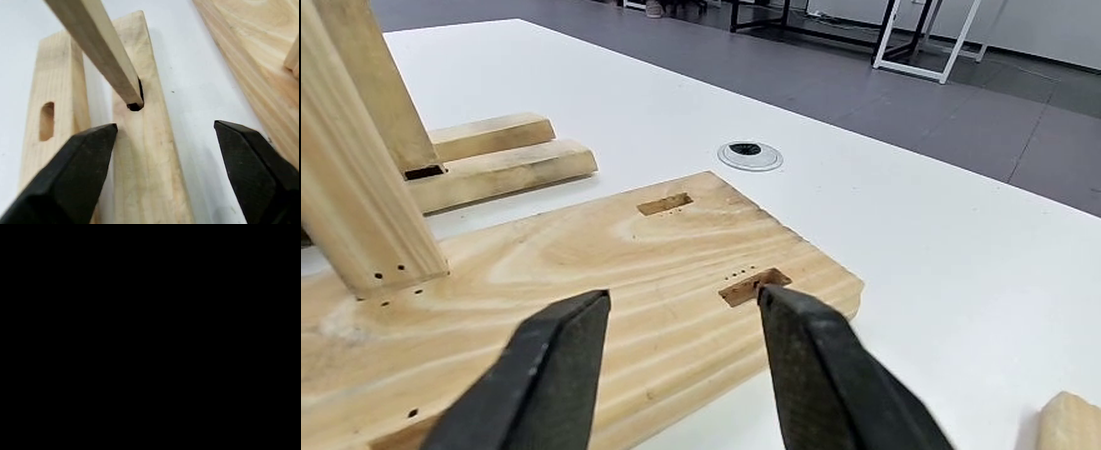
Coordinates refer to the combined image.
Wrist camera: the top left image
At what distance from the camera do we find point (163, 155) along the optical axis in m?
0.09

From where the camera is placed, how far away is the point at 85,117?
127 millimetres

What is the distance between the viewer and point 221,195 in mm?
88

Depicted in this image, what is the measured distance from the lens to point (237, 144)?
2.67 inches

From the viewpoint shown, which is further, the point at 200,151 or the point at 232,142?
the point at 200,151

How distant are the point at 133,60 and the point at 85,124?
67 millimetres

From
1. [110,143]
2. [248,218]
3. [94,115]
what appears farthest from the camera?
[94,115]

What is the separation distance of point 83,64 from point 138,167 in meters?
0.14

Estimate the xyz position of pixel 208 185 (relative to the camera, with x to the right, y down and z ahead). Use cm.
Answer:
(3.9, 4.8, 9.3)

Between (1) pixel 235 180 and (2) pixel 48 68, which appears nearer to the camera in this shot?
(1) pixel 235 180

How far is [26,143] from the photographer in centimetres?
11.0

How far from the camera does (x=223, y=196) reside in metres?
0.09

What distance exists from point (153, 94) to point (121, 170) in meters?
0.06

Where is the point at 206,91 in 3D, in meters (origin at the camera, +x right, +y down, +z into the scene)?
(0.052, -0.019, 0.135)

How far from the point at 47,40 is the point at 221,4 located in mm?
199

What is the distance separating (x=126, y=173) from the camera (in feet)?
0.29

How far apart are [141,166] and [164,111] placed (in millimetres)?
39

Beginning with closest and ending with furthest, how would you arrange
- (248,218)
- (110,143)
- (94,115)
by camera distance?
(248,218) < (110,143) < (94,115)

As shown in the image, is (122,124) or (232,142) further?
(122,124)

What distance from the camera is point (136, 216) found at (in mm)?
76

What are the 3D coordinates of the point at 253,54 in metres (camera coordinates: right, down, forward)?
(0.089, -0.049, 0.127)

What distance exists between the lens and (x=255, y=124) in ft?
0.36

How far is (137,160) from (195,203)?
46 millimetres
